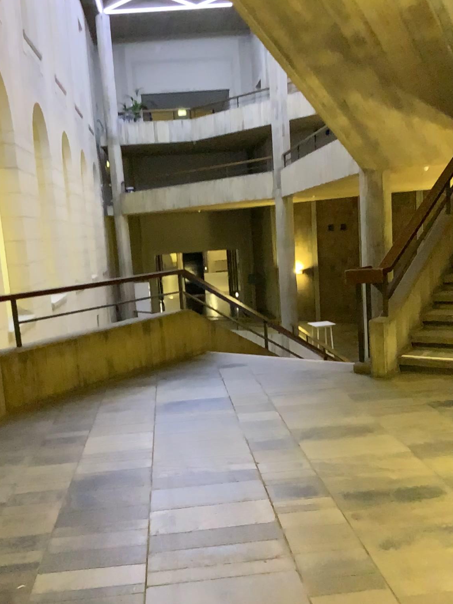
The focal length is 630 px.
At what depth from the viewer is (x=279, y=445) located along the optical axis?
12.5 feet

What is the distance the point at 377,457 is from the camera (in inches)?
140

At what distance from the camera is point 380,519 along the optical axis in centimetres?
282

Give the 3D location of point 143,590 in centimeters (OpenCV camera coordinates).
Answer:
(-32, 110, 236)

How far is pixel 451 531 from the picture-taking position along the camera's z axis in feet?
8.79

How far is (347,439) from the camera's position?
152 inches

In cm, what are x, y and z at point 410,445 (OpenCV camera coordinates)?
(108, 84, 369)

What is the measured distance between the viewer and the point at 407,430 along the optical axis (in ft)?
13.0

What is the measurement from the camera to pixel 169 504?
3087mm

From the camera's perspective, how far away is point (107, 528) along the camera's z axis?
287 cm

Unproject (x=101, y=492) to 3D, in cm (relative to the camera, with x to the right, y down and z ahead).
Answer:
(-65, 100, 327)

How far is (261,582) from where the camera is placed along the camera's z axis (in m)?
2.38
